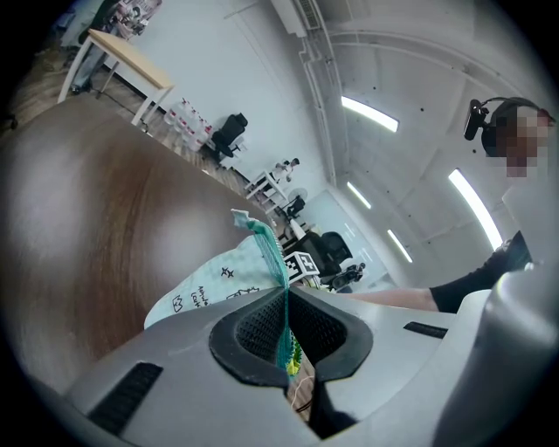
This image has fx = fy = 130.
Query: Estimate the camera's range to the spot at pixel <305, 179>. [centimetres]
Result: 522.5 cm
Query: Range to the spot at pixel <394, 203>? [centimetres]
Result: 381.4 cm
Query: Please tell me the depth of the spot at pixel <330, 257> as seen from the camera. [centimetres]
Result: 109.0 cm
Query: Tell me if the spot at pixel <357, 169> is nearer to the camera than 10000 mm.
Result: Yes
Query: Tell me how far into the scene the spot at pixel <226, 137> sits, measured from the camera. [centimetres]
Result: 247.9 cm
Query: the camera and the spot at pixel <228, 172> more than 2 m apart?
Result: Yes
